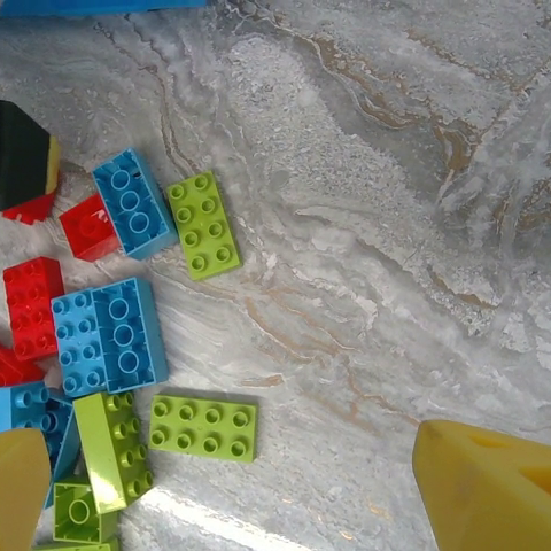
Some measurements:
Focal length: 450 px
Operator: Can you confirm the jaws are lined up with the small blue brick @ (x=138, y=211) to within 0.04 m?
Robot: No.
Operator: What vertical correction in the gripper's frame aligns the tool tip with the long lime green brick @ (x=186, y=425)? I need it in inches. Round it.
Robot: For the arm to point straight at the long lime green brick @ (x=186, y=425), its up/down shift in gripper coordinates is 5 in down.
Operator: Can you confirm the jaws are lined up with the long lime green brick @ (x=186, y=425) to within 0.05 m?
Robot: No.
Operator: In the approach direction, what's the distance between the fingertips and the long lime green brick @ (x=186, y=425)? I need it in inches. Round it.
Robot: The fingertips would come level with the long lime green brick @ (x=186, y=425) after a forward move of 5 in.
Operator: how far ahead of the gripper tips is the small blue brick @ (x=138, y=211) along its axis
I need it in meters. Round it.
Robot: Ignoring sideways offset, the small blue brick @ (x=138, y=211) is ahead of the fingertips along the approach axis by 0.20 m.
